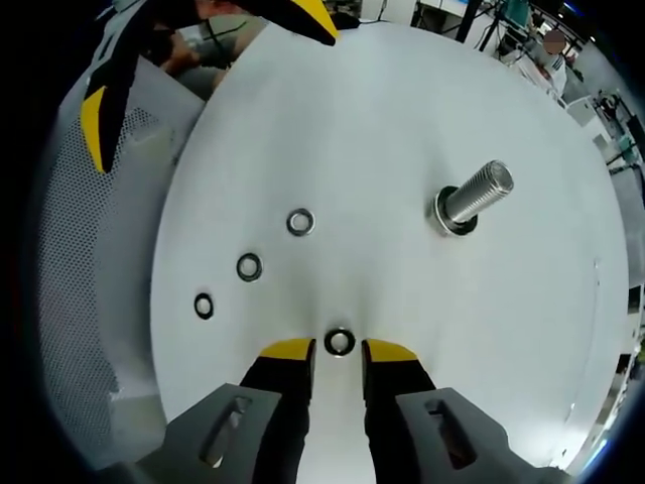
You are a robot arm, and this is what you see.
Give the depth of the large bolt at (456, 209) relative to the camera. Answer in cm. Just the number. 11.2
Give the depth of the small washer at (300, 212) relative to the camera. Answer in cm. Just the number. 13.9
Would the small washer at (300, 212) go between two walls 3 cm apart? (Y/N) Y
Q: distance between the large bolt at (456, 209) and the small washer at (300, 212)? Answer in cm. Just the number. 9.9
